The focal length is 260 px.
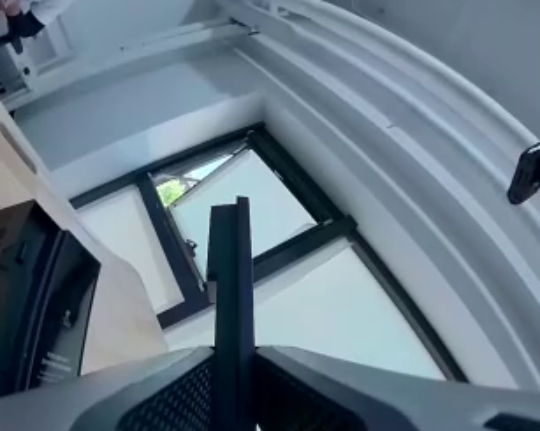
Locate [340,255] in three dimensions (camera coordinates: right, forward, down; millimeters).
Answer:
(368, 1369, 209)

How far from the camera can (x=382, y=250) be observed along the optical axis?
1.287m

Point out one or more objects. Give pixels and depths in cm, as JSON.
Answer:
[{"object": "handset", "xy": [227, 305], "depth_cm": 10.9}]

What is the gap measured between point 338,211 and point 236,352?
1387 mm

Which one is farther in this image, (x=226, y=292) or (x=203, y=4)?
(x=203, y=4)

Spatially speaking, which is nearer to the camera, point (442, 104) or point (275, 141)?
point (442, 104)

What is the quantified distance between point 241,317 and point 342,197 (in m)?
1.349

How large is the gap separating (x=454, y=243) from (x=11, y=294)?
1.399 meters

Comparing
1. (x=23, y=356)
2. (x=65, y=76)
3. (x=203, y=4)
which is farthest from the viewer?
(x=203, y=4)

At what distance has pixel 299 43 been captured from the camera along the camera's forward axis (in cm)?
138.0

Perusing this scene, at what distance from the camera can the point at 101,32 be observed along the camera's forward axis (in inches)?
60.12

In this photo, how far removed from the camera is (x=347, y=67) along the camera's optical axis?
1214mm

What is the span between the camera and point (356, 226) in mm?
1376

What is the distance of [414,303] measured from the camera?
3.967 feet

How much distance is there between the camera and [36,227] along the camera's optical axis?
18.1 cm

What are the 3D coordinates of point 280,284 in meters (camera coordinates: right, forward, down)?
(0.054, 1.262, 0.331)

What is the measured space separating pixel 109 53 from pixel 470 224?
2.252 metres

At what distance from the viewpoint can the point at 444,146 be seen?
98.0 cm
